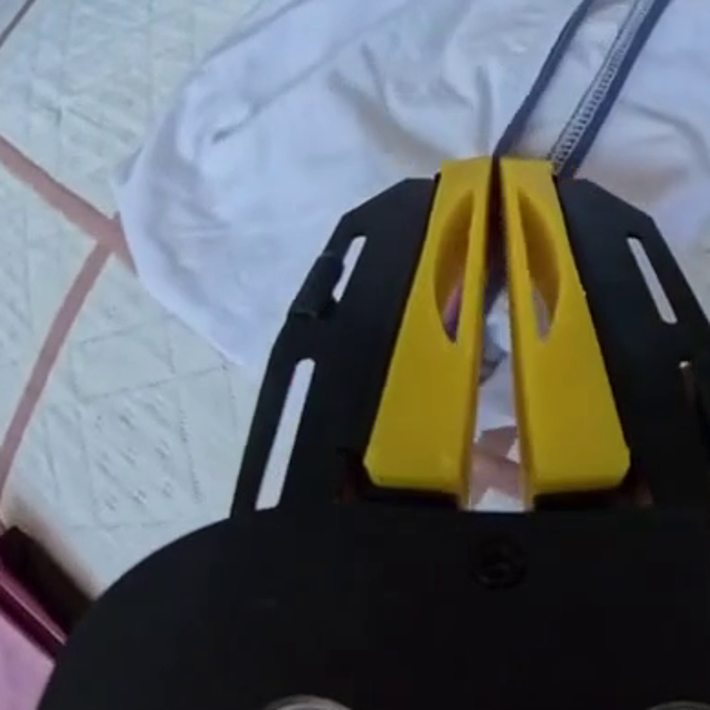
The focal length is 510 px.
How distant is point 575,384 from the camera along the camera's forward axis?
7.4cm

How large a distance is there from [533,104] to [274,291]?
0.15 m

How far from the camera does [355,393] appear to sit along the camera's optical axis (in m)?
0.08

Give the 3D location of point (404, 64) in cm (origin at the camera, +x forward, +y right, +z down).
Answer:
(21.6, 2.0, -13.6)

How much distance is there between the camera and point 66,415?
0.26 meters

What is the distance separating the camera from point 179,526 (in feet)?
0.78

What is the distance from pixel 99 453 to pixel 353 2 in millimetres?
263

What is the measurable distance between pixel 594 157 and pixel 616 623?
200 mm

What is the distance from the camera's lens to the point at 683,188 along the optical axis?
18.3 centimetres

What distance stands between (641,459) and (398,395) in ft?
0.12

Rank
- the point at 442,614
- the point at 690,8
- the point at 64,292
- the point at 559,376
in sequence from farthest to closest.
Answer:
the point at 64,292 → the point at 690,8 → the point at 559,376 → the point at 442,614

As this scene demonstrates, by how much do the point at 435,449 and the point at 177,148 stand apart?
23.2cm

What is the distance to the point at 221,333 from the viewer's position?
0.763ft

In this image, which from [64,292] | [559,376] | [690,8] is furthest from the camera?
[64,292]

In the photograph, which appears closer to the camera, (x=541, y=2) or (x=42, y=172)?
(x=541, y=2)

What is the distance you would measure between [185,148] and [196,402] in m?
0.12

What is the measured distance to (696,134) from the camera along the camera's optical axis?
179 millimetres

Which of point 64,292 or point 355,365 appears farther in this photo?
point 64,292

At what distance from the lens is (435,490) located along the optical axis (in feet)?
0.23

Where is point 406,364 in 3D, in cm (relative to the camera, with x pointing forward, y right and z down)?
(8.2, 0.8, 0.2)

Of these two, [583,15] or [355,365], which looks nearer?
[355,365]

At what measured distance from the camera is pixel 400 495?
0.07m

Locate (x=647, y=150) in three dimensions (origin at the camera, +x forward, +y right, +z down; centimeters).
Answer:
(18.6, 12.8, -8.4)
